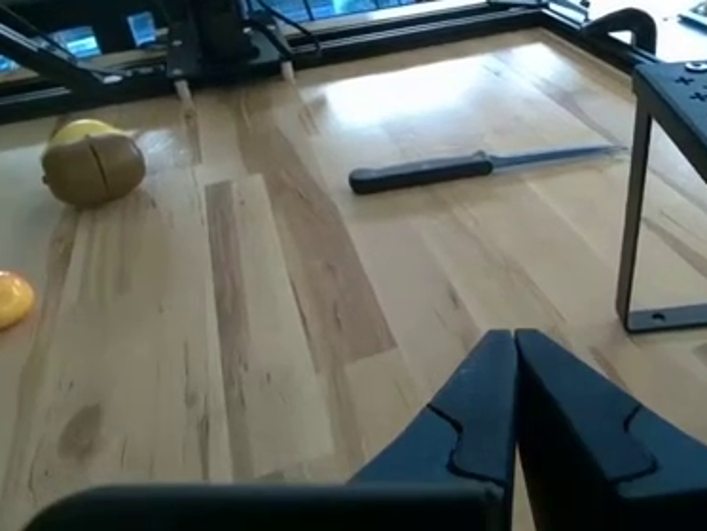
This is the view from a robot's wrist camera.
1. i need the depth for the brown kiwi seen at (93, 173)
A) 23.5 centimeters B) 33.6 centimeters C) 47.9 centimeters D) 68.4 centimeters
C
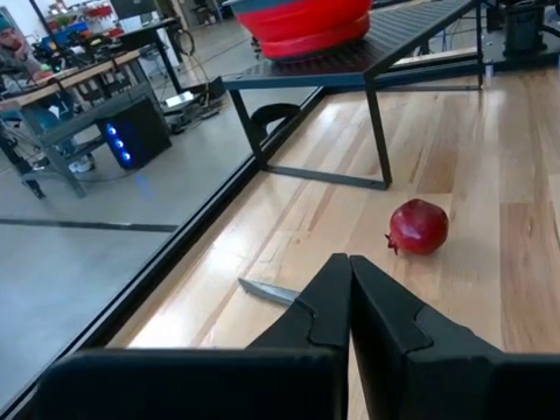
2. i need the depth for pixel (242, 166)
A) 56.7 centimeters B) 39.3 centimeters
A
